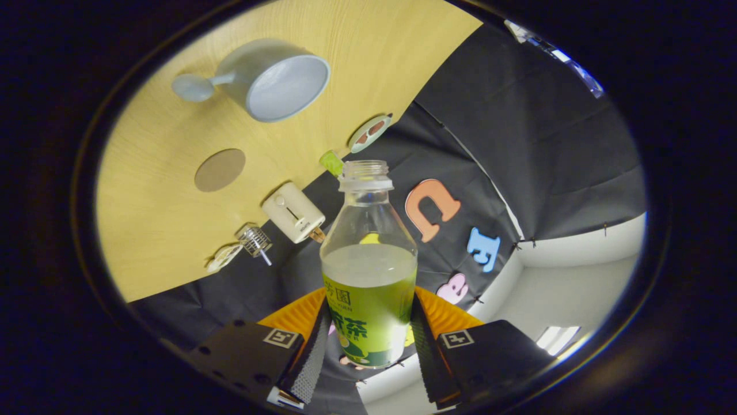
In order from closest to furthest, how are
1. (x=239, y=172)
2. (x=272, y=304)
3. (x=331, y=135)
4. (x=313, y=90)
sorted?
(x=313, y=90), (x=239, y=172), (x=331, y=135), (x=272, y=304)

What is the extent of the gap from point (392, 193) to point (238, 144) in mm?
720

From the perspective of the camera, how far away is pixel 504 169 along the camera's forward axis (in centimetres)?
89.9

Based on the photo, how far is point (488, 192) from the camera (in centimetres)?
105.7

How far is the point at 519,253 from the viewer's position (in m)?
1.408

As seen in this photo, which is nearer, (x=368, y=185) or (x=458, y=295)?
(x=368, y=185)

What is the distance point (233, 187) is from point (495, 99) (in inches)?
45.63

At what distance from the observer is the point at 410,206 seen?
2.993ft

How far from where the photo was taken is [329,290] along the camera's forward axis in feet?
0.327

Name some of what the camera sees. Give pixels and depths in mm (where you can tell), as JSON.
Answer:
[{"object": "pale ring", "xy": [223, 257]}, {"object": "round disc", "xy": [369, 133], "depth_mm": 730}, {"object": "pale wooden worktop", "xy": [156, 225]}]

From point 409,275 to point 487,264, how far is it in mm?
1315

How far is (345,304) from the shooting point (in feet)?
0.304

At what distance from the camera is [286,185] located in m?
0.506

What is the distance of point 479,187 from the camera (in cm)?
103.4

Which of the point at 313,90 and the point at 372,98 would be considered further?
the point at 372,98

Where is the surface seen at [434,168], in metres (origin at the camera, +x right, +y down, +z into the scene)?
(0.327, -0.267, 0.940)

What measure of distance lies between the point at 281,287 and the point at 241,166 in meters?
0.659

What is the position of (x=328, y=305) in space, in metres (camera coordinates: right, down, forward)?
(-0.032, 0.075, 0.110)
